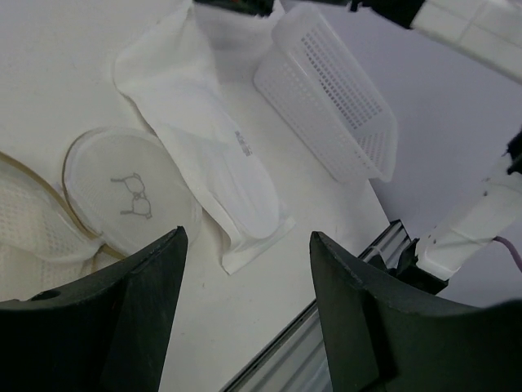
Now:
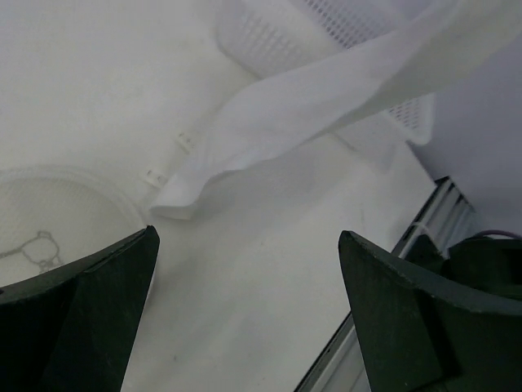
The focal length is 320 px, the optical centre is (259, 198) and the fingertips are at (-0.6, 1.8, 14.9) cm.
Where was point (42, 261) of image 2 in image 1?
[134, 192]
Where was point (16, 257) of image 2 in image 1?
[121, 184]
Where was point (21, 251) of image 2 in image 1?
[124, 182]
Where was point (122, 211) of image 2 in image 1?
[181, 174]
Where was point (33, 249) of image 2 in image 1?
[130, 183]
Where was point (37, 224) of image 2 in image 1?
[133, 166]
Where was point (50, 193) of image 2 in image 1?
[143, 150]
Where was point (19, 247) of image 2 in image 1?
[123, 178]
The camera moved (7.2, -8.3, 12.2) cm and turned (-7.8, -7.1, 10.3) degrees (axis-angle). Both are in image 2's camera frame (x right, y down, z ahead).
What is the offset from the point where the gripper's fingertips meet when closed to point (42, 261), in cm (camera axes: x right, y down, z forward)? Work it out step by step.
In image 1: (134, 192)
Lens distortion: small
Without the rotation = (134, 192) rotated by (7.8, 7.1, -10.3) degrees = (174, 168)
Disparity in x = 174 − 42 = 132 px
Pixels from centre = 174 − 259 = -85 px
Depth = (focal length × move right − pixels from centre × move ahead) ÷ disparity = (320 × 7.2 − (-85) × 12.2) ÷ 132 = (2304 − (-1037)) ÷ 132 = 3341 ÷ 132 = 25.3 cm
Right of the camera ≈ -17.5 cm
Down from the camera ≈ 5.1 cm
Offset = (right, down, depth) − fingertips = (-17.5, 5.1, 25.3) − (-0.6, 1.8, 14.9) = (-16.9, 3.3, 10.4) cm
If I closed now, would that point be between the fingertips? no
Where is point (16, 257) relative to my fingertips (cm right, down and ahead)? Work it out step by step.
In image 1: (121, 184)
Lens distortion: small
Without the rotation = (121, 184) rotated by (7.8, 7.1, -10.3) degrees = (161, 162)
Disparity in x = 161 − 16 = 145 px
Pixels from centre = 161 − 259 = -98 px
Depth = (focal length × move right − pixels from centre × move ahead) ÷ disparity = (320 × 7.2 − (-98) × 12.2) ÷ 145 = (2304 − (-1195.6)) ÷ 145 = 3499.6 ÷ 145 = 24.1 cm
Right of the camera ≈ -18.6 cm
Down from the camera ≈ 4.5 cm
Offset = (right, down, depth) − fingertips = (-18.6, 4.5, 24.1) − (-0.6, 1.8, 14.9) = (-18.0, 2.7, 9.2) cm
If I closed now, would that point be between the fingertips? no
